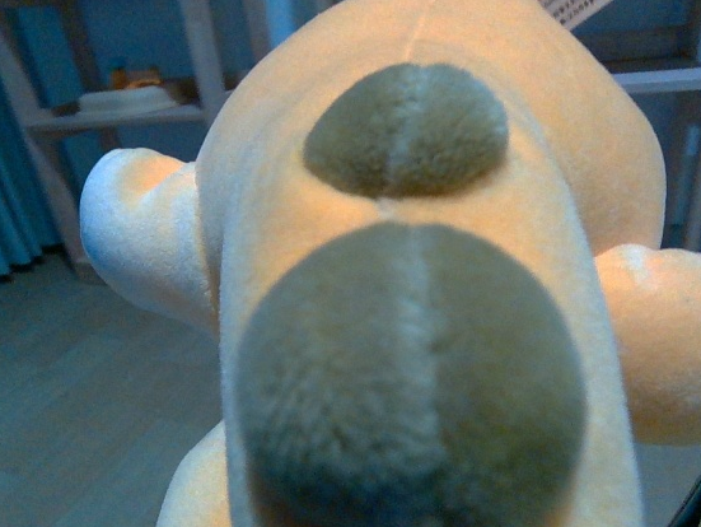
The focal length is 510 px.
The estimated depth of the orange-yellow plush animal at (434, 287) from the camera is six centimetres.
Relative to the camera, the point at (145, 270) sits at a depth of eleven centimetres.
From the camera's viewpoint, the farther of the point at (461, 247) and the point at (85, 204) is the point at (85, 204).
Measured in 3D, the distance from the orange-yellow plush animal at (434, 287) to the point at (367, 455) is two centimetres.
